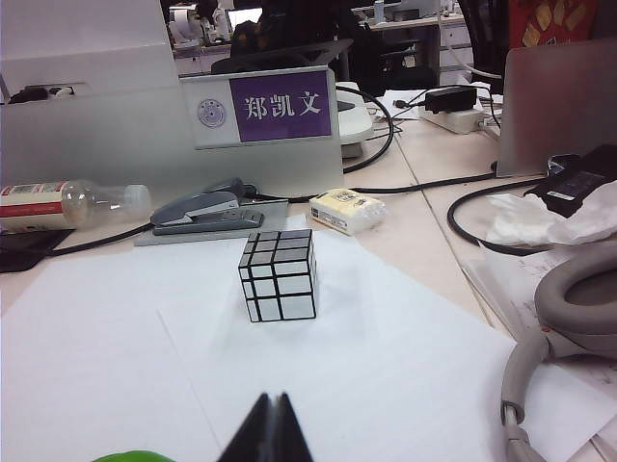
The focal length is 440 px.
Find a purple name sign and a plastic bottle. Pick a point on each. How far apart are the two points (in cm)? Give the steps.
Purple name sign: at (281, 106), depth ~ 55.2 cm
Plastic bottle: at (63, 204), depth ~ 56.4 cm
Gap across the image ~ 30.7 cm
Depth gap = 56.4 - 55.2 = 1.2 cm
Distance = sqrt(gap across the image**2 + depth gap**2) = sqrt(30.7**2 + 1.2**2) = 30.7 cm
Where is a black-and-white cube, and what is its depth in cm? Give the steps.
Location: (277, 269)
Opposite edges: (275, 232), (281, 320)
Span in the image = sqrt((281 - 275)**2 + (320 - 232)**2) = 88 px
True span ~ 7.6 cm
Distance from the camera = focal length * true span / span in the image = 440 * 7.6 / 88 = 38.0 cm
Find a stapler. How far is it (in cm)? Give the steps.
Location: (210, 209)
Opposite edges: (204, 189), (208, 231)
Span in the image = sqrt((208 - 204)**2 + (231 - 189)**2) = 42 px
True span ~ 5.1 cm
Distance from the camera = focal length * true span / span in the image = 440 * 5.1 / 42 = 53.4 cm
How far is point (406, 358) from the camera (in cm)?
32.1
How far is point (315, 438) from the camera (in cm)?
27.1
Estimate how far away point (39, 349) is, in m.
0.379
